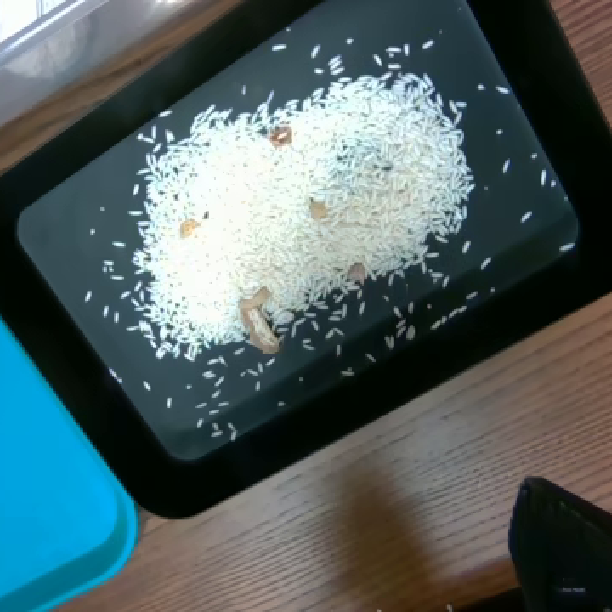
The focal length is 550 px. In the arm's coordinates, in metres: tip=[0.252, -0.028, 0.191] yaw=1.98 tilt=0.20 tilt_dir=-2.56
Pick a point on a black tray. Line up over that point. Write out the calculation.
Black tray: pixel (565, 255)
Going straight down, the gripper lands at: (260, 282)
Offset right in the image ≈ 0.154 m
Offset up in the image ≈ 0.016 m
Image right, in the arm's axes = (cos(yaw), sin(yaw)) = (cos(1.98), sin(1.98)) = (-0.398, 0.917)
Image up, in the arm's axes = (-sin(yaw), cos(yaw)) = (-0.917, -0.398)
Move = offset right * image right + offset up * image up = 0.154 * (-0.398, 0.917) + 0.016 * (-0.917, -0.398) = (-0.076, 0.135) m
New position = tip + move = (0.252, -0.028) + (-0.076, 0.135) = (0.176, 0.107) m
Length of the move = sqrt((-0.076)^2 + 0.135^2) = 0.155 m
Lined up to begin with (within 0.02 m)? 0.155 >= 0.02, so no
